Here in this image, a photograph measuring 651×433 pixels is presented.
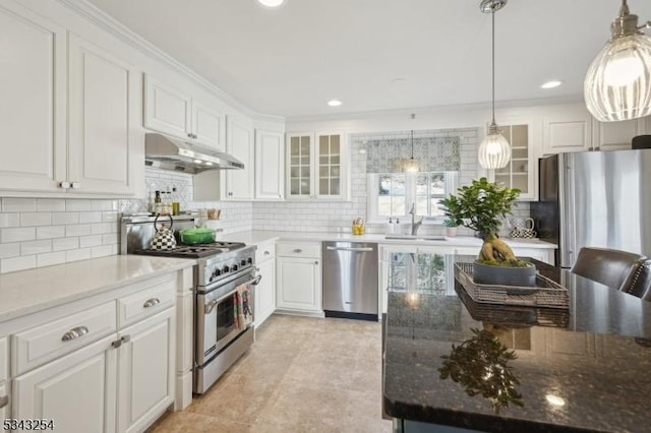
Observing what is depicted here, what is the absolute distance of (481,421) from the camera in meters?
0.52

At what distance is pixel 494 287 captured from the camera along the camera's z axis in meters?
1.19

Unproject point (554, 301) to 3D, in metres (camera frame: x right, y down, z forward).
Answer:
(0.83, 0.31, 1.12)

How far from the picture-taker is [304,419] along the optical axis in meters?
1.89

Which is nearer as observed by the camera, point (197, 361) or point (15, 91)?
point (15, 91)

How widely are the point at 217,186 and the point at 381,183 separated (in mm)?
2092

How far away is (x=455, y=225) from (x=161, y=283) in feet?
5.28

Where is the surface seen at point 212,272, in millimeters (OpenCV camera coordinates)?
(-786, 391, 2137)

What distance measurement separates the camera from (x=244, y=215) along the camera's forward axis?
162 inches

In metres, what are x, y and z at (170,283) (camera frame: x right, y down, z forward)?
(-0.94, 0.40, 1.86)

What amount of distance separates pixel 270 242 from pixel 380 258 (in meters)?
1.23

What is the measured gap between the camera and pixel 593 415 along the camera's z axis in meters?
0.52

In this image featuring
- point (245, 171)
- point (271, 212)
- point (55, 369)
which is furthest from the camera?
point (271, 212)

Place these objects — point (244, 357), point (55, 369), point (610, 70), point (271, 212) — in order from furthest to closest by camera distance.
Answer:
point (271, 212) > point (244, 357) > point (55, 369) > point (610, 70)

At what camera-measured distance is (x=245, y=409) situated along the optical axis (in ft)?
6.47

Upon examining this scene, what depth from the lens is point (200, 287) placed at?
80.2 inches

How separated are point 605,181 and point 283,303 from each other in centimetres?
337

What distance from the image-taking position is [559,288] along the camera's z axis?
118 cm

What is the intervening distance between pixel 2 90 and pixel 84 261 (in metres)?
1.04

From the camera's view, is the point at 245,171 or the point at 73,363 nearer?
the point at 73,363

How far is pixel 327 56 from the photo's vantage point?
7.55ft

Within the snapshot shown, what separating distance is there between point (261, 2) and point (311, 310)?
2.91 m

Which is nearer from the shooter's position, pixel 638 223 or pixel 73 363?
pixel 73 363
